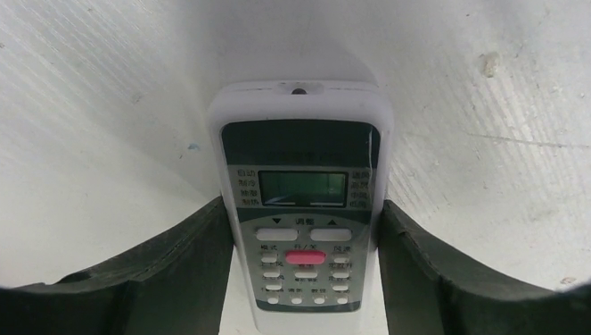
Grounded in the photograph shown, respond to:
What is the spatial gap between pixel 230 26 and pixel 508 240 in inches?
5.58

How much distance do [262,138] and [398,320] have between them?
6.2 cm

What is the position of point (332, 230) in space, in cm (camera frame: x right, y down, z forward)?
(1.3, 2.1, 13.2)

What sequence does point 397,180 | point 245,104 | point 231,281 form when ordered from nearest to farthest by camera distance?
point 245,104 → point 397,180 → point 231,281

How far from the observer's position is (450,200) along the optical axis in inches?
5.77

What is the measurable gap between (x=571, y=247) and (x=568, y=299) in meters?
0.160

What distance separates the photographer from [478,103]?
0.118 metres

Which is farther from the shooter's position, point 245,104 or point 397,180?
point 397,180

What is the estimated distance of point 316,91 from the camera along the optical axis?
0.349 ft

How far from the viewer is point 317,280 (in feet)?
0.493

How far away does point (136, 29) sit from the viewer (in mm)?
108

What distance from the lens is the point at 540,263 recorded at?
17.2cm

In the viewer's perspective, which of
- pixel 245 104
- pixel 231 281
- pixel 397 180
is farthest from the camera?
pixel 231 281

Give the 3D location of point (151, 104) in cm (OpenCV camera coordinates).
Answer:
(-4.5, -2.0, 12.4)

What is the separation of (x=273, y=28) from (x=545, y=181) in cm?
11.4

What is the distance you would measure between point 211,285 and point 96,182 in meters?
0.065

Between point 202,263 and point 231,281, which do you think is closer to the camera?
point 202,263

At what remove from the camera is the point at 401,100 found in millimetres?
119

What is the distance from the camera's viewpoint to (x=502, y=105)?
11.8 cm

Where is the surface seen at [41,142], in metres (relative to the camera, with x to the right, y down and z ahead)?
(-0.086, -0.009, 0.135)

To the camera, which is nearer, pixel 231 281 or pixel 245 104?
pixel 245 104

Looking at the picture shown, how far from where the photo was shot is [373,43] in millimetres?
107

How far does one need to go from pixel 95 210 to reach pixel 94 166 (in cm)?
2.4
